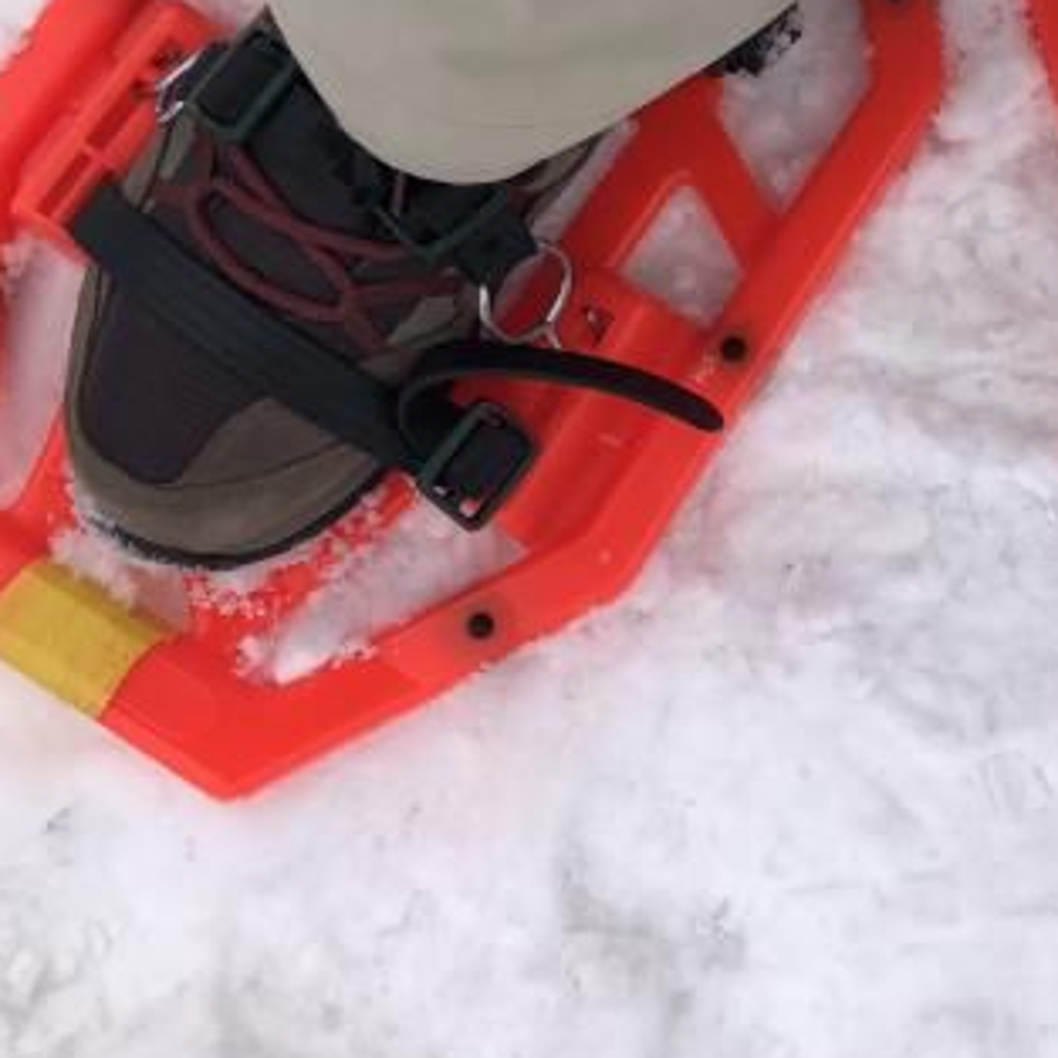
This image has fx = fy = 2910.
- What distance separates the hiking boot at pixel <316, 275> from the camera? A rough figure will do.
- Around 76 centimeters.
- What's the straight distance from the hiking boot at pixel <316, 275> over to the black nylon strap at pixel <349, 393>? A rough figure will do.
- Around 3 centimeters.
- what is distance of the black nylon strap at pixel <349, 393> to the camera
A rough figure will do.
- Around 77 centimeters.
